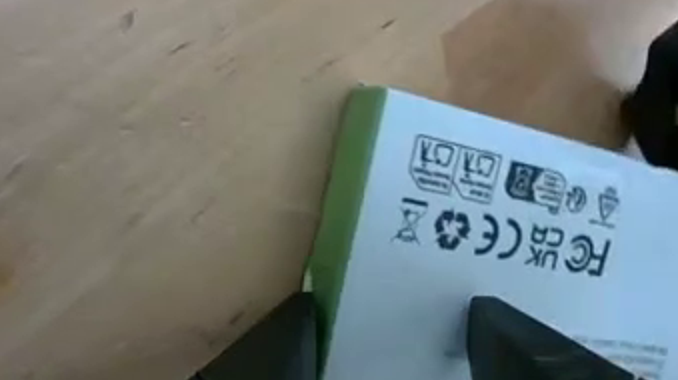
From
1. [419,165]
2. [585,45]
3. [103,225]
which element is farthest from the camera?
[585,45]

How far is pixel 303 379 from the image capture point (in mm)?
84

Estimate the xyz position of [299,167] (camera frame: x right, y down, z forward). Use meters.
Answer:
(-0.006, -0.003, 0.097)

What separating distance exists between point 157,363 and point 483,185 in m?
0.055

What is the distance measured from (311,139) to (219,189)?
17mm

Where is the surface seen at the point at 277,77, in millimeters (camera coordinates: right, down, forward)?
(-9, -16, 90)

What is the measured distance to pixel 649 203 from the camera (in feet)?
0.380

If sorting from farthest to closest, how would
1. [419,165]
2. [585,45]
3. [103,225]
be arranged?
[585,45]
[419,165]
[103,225]

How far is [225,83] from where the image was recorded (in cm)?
8.4

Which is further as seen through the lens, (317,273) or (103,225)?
(317,273)

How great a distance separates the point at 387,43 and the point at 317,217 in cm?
3.0

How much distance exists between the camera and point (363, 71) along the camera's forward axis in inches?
4.04

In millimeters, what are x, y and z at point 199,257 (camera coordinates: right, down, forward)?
(-19, 9, 87)

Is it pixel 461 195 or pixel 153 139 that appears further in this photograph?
pixel 461 195

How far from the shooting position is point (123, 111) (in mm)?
75

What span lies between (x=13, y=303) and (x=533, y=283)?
7.9cm

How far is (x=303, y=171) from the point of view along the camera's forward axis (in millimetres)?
97

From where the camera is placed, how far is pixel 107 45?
0.071m

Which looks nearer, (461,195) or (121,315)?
(121,315)

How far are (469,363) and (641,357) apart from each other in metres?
0.036

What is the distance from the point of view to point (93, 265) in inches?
2.99

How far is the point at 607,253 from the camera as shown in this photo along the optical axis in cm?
11.4

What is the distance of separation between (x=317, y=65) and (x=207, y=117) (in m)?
0.020
